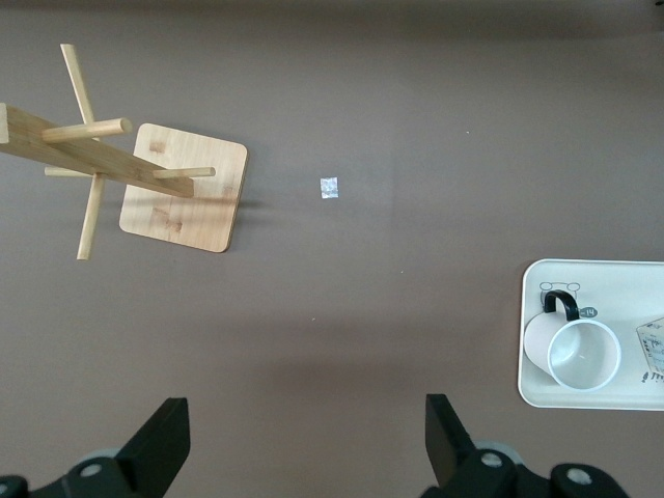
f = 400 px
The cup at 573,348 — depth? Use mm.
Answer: 572 millimetres.
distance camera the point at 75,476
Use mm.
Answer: 101 millimetres.
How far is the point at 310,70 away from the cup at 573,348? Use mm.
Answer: 549 millimetres.
